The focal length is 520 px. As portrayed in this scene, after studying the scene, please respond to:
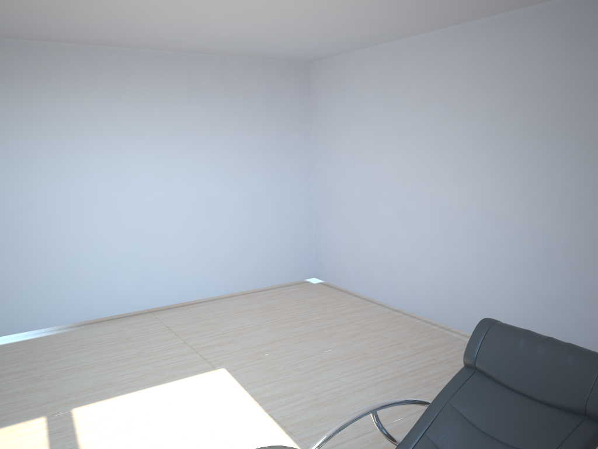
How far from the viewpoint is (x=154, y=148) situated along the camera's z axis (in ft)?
19.1

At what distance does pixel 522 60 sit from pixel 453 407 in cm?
304

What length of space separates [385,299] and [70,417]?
11.6 feet

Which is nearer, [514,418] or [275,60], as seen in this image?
[514,418]

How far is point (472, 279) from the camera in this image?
4918 millimetres

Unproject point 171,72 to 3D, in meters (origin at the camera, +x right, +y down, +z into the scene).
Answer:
(-1.43, -1.71, 5.82)

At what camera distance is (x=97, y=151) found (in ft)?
18.0

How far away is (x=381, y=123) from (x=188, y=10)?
8.27ft

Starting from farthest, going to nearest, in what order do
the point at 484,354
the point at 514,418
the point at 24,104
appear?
1. the point at 24,104
2. the point at 484,354
3. the point at 514,418

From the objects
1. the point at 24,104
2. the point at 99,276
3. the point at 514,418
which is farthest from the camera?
the point at 99,276

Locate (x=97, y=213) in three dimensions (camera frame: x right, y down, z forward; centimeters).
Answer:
(-216, -12, 556)

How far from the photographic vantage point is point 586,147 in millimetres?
3896

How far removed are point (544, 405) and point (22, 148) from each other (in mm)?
4982

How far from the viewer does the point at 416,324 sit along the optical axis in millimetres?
5421

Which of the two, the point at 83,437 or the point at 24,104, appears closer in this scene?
the point at 83,437

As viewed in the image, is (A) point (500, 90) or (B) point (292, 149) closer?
(A) point (500, 90)

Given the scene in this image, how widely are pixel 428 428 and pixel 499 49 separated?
3.33 meters

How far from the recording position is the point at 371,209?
19.9ft

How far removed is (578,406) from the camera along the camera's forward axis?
2.19 m

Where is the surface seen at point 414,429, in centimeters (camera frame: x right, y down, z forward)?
(55, 98, 248)

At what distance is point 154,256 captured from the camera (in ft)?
19.5

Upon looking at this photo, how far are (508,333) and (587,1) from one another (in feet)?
8.85

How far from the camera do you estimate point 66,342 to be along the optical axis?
5105 mm
